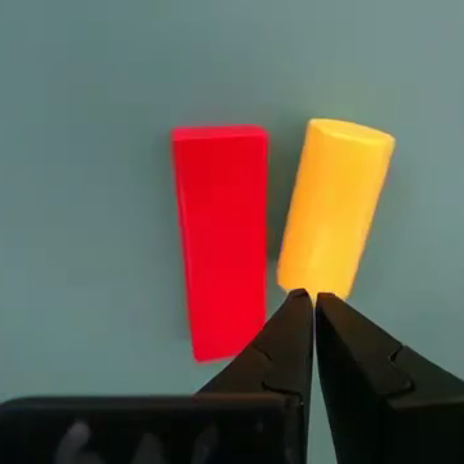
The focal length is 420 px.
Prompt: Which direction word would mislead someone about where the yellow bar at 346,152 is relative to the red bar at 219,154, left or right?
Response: left

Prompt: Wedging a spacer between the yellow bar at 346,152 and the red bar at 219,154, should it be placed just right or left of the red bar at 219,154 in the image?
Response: right

